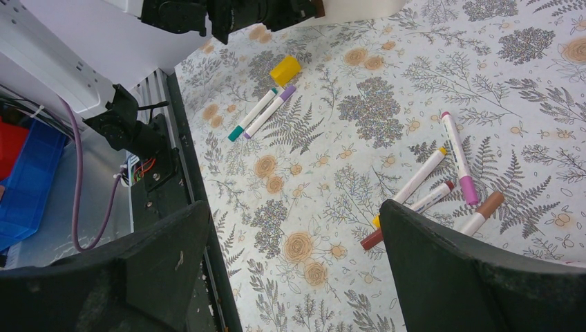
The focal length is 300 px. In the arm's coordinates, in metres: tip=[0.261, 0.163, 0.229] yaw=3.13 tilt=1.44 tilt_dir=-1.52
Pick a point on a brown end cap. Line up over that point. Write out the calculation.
Brown end cap: at (495, 200)
Where the gripper would land: (385, 285)
Gap right in the image ≈ 0.125 m
Gap up in the image ≈ 0.071 m
Image right, in the arm's axes = (cos(yaw), sin(yaw)) = (cos(3.13), sin(3.13)) = (-1.000, 0.012)
Image up, in the arm's axes = (-sin(yaw), cos(yaw)) = (-0.012, -1.000)
Move = gap right × image right + gap up × image up = 0.125 × (-1.000, 0.012) + 0.071 × (-0.012, -1.000) = (-0.126, -0.069) m
New position = tip + move = (0.261, 0.163) + (-0.126, -0.069) = (0.135, 0.094) m
Distance to move = √((-0.126)² + (-0.069)²) = 0.144 m
Lined up already (within 0.02 m)? 0.144 ≥ 0.02, so no
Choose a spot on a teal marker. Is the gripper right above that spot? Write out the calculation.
Teal marker: at (271, 93)
Where the gripper would land: (385, 285)
Gap right in the image ≈ -0.147 m
Gap up in the image ≈ 0.336 m
Image right, in the arm's axes = (cos(yaw), sin(yaw)) = (cos(3.13), sin(3.13)) = (-1.000, 0.012)
Image up, in the arm's axes = (-sin(yaw), cos(yaw)) = (-0.012, -1.000)
Move = gap right × image right + gap up × image up = -0.147 × (-1.000, 0.012) + 0.336 × (-0.012, -1.000) = (0.143, -0.338) m
New position = tip + move = (0.261, 0.163) + (0.143, -0.338) = (0.404, -0.175) m
Distance to move = √(0.143² + (-0.338)²) = 0.367 m
Lined up (within 0.02 m)? 0.367 ≥ 0.02, so no
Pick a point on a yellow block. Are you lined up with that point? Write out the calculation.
Yellow block: at (287, 68)
Where the gripper would land: (385, 285)
Gap right in the image ≈ -0.107 m
Gap up in the image ≈ 0.365 m
Image right, in the arm's axes = (cos(yaw), sin(yaw)) = (cos(3.13), sin(3.13)) = (-1.000, 0.012)
Image up, in the arm's axes = (-sin(yaw), cos(yaw)) = (-0.012, -1.000)
Move = gap right × image right + gap up × image up = -0.107 × (-1.000, 0.012) + 0.365 × (-0.012, -1.000) = (0.103, -0.366) m
New position = tip + move = (0.261, 0.163) + (0.103, -0.366) = (0.364, -0.203) m
Distance to move = √(0.103² + (-0.366)²) = 0.380 m
Lined up (within 0.02 m)? 0.380 ≥ 0.02, so no
